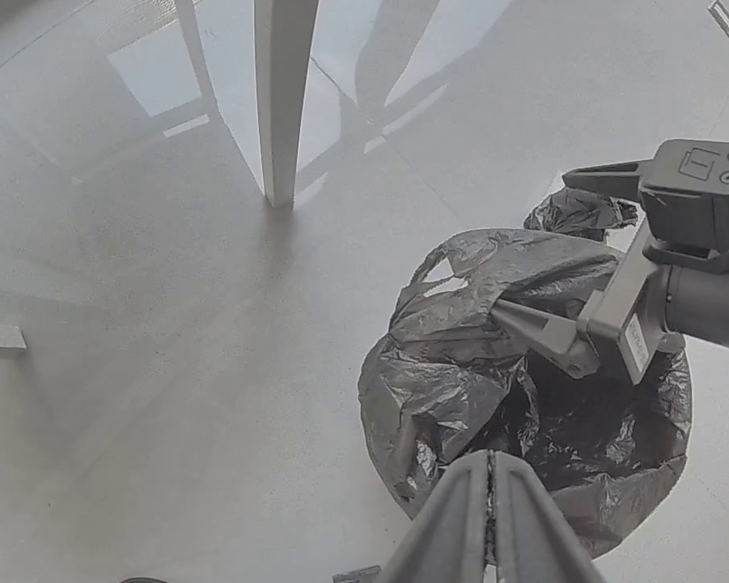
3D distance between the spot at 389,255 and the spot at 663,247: 34 centimetres
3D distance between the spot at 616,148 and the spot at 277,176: 54 centimetres
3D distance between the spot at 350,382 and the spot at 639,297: 34 centimetres
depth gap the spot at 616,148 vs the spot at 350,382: 11 centimetres
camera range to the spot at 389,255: 49 centimetres
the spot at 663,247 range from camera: 17 centimetres
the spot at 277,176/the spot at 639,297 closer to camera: the spot at 639,297
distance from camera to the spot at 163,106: 45 centimetres
